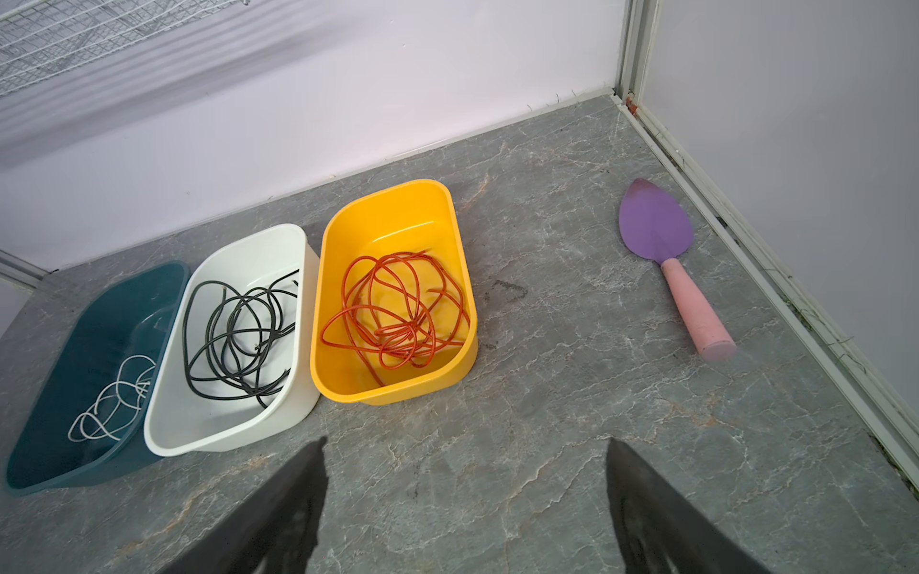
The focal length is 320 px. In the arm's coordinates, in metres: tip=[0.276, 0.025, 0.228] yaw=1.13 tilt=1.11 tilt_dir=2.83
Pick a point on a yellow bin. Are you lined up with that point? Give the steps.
Yellow bin: at (403, 218)
Where the gripper would land, going straight down: (525, 499)
Error right in the image ≈ -0.127 m
Error up in the image ≈ 0.300 m
Image right, in the arm's axes = (cos(yaw), sin(yaw)) = (cos(1.13), sin(1.13)) = (0.427, 0.904)
Image up, in the arm's axes = (-sin(yaw), cos(yaw)) = (-0.904, 0.427)
Move = error right * image right + error up * image up = -0.127 * (0.427, 0.904) + 0.300 * (-0.904, 0.427) = (-0.325, 0.013) m
New position = tip + move = (0.276, 0.025) + (-0.325, 0.013) = (-0.049, 0.038) m
Length of the move = sqrt((-0.325)^2 + 0.013^2) = 0.325 m
Lined up (within 0.02 m)? 0.325 >= 0.02, so no
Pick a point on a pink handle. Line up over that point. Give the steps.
Pink handle: at (710, 336)
Where the gripper would land, going straight down: (525, 499)
Error right in the image ≈ 0.162 m
Error up in the image ≈ 0.101 m
Image right, in the arm's axes = (cos(yaw), sin(yaw)) = (cos(1.13), sin(1.13)) = (0.427, 0.904)
Image up, in the arm's axes = (-sin(yaw), cos(yaw)) = (-0.904, 0.427)
Move = error right * image right + error up * image up = 0.162 * (0.427, 0.904) + 0.101 * (-0.904, 0.427) = (-0.022, 0.190) m
New position = tip + move = (0.276, 0.025) + (-0.022, 0.190) = (0.254, 0.215) m
Length of the move = sqrt((-0.022)^2 + 0.190^2) = 0.191 m
Lined up to begin with (within 0.02 m)? 0.191 >= 0.02, so no
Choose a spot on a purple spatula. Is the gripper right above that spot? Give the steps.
Purple spatula: at (655, 228)
Where the gripper would land, going straight down: (525, 499)
Error right in the image ≈ 0.169 m
Error up in the image ≈ 0.232 m
Image right, in the arm's axes = (cos(yaw), sin(yaw)) = (cos(1.13), sin(1.13)) = (0.427, 0.904)
Image up, in the arm's axes = (-sin(yaw), cos(yaw)) = (-0.904, 0.427)
Move = error right * image right + error up * image up = 0.169 * (0.427, 0.904) + 0.232 * (-0.904, 0.427) = (-0.138, 0.252) m
New position = tip + move = (0.276, 0.025) + (-0.138, 0.252) = (0.138, 0.277) m
Length of the move = sqrt((-0.138)^2 + 0.252^2) = 0.287 m
Lined up (within 0.02 m)? 0.287 >= 0.02, so no
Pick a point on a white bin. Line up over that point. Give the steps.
White bin: at (189, 421)
Where the gripper would land, going straight down: (525, 499)
Error right in the image ≈ -0.341 m
Error up in the image ≈ 0.068 m
Image right, in the arm's axes = (cos(yaw), sin(yaw)) = (cos(1.13), sin(1.13)) = (0.427, 0.904)
Image up, in the arm's axes = (-sin(yaw), cos(yaw)) = (-0.904, 0.427)
Move = error right * image right + error up * image up = -0.341 * (0.427, 0.904) + 0.068 * (-0.904, 0.427) = (-0.207, -0.279) m
New position = tip + move = (0.276, 0.025) + (-0.207, -0.279) = (0.069, -0.254) m
Length of the move = sqrt((-0.207)^2 + (-0.279)^2) = 0.347 m
Lined up to begin with (within 0.02 m)? 0.347 >= 0.02, so no
